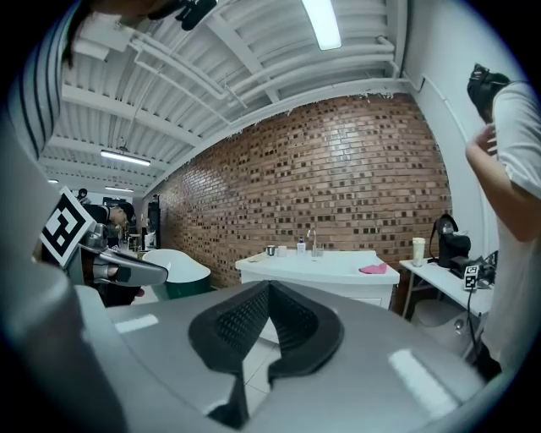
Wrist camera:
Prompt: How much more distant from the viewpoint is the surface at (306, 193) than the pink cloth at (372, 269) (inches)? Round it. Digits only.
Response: 23

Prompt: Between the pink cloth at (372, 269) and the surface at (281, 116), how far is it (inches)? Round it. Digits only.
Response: 71

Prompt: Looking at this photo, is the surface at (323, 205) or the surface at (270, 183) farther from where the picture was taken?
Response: surface at (270, 183)

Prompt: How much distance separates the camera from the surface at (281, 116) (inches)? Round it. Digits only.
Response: 53

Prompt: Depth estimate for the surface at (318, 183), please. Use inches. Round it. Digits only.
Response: 45

